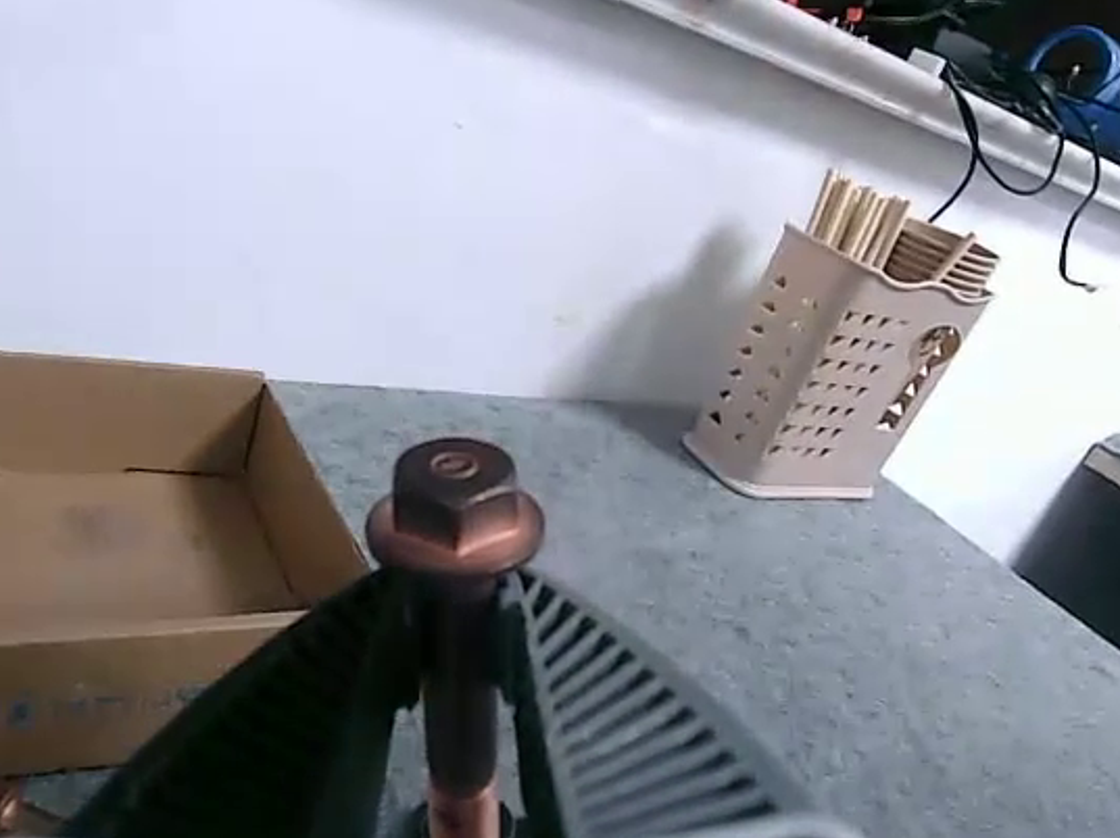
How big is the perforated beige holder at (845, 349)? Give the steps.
Actual size ≈ 15.5 cm
Edges: (776, 497), (883, 273)
Apparent size = sqrt((883 - 776)^2 + (497 - 273)^2) = 248 px
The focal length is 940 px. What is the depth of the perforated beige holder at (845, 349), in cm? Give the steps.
Depth = focal length * actual size / apparent size = 940 * 15.5 / 248 = 58.8 cm
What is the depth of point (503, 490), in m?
0.113
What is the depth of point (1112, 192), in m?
0.738
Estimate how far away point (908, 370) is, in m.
0.595
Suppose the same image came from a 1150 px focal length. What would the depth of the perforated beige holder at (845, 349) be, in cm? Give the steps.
Depth = focal length * actual size / apparent size = 1150 * 15.5 / 248 = 71.9 cm
